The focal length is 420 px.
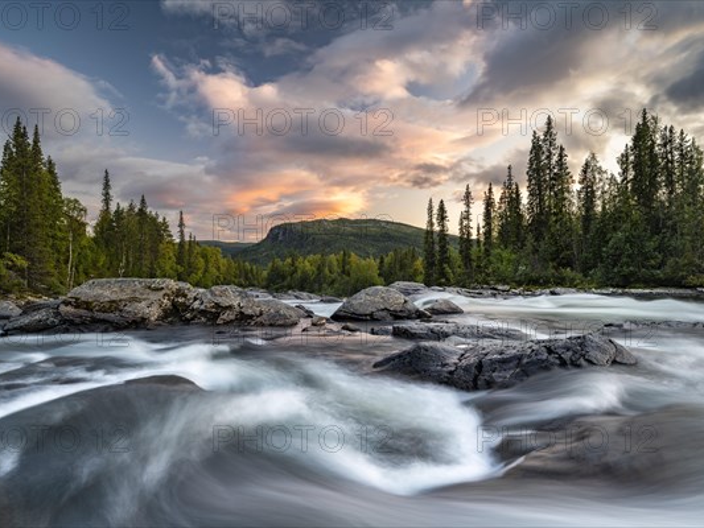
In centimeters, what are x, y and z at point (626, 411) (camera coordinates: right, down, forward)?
(390, 210, 611)

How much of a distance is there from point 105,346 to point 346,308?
9183 mm

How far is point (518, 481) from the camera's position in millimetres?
4389

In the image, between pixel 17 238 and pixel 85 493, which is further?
pixel 17 238

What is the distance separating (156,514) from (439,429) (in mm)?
3728

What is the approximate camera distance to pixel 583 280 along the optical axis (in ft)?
157

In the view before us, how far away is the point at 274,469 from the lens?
4811 millimetres

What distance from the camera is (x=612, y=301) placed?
26.4m

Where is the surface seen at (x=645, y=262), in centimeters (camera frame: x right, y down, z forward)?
(3186, -20, 4685)

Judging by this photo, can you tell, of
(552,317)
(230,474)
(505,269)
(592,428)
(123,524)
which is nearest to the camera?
(123,524)

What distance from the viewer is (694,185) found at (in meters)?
50.2

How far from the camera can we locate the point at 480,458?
17.0ft

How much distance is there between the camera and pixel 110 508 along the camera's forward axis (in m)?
3.85

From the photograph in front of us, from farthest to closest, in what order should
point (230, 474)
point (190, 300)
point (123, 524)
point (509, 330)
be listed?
1. point (190, 300)
2. point (509, 330)
3. point (230, 474)
4. point (123, 524)

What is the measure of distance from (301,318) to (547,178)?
209 ft

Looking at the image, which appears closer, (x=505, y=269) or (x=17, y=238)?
(x=17, y=238)

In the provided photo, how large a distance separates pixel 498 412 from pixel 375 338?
6398 millimetres

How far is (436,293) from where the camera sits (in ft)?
113

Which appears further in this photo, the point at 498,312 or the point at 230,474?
the point at 498,312

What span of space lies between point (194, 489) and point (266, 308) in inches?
470

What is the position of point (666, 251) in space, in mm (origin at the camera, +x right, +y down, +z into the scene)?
(33813, -1332, 46424)

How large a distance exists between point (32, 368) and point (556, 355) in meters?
10.8

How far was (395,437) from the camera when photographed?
5.84 m
